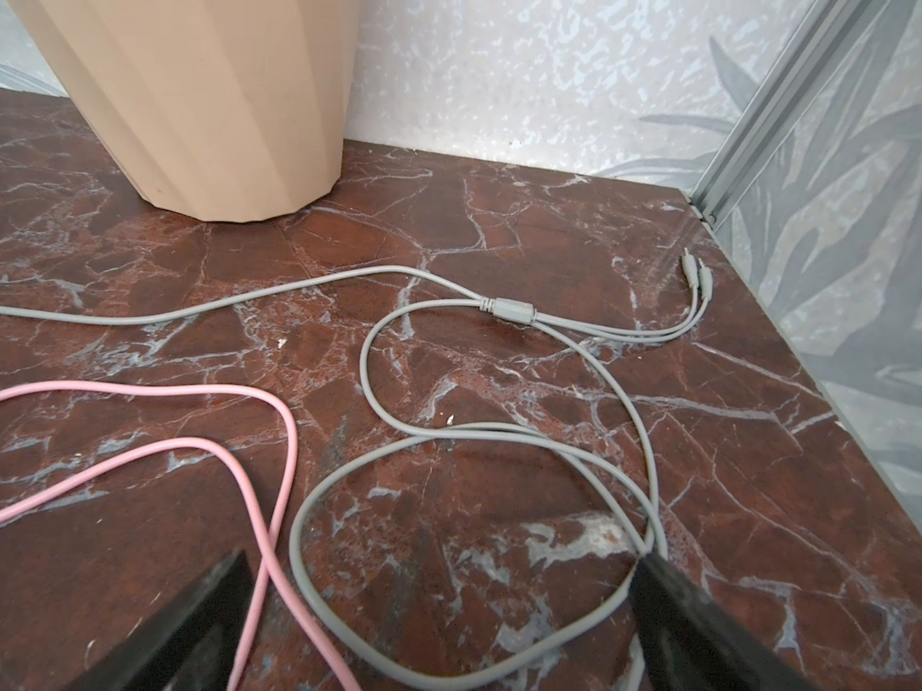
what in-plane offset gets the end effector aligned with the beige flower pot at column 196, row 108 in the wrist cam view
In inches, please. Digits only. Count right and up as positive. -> -4.8, 4.0
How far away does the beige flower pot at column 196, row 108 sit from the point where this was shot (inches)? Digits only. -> 8.0
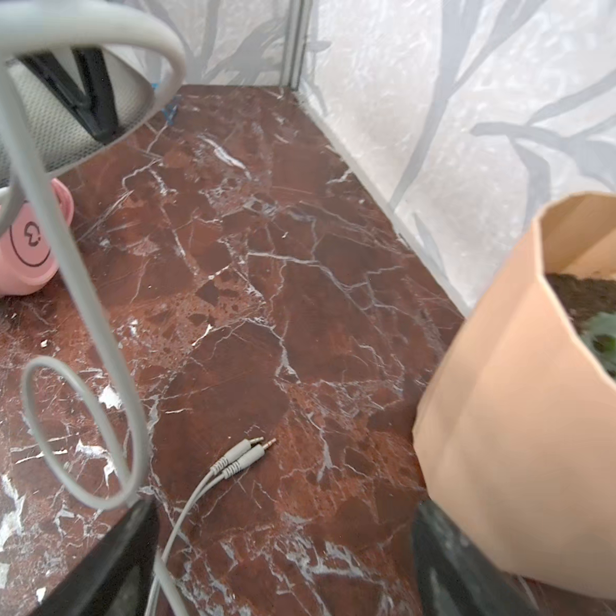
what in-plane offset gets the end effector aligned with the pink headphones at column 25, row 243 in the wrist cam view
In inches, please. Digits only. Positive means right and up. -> -8.2, 0.2
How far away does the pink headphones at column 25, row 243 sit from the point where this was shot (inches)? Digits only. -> 11.6
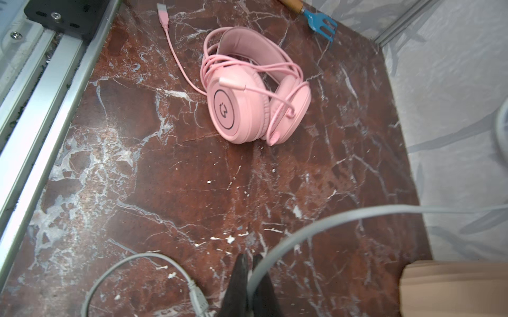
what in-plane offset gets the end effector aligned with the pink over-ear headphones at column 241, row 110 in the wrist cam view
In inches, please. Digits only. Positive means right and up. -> -0.2, 1.6
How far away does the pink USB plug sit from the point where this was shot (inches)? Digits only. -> 12.2
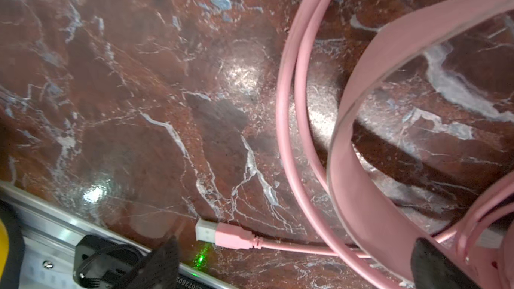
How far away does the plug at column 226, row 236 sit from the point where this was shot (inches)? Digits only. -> 7.2
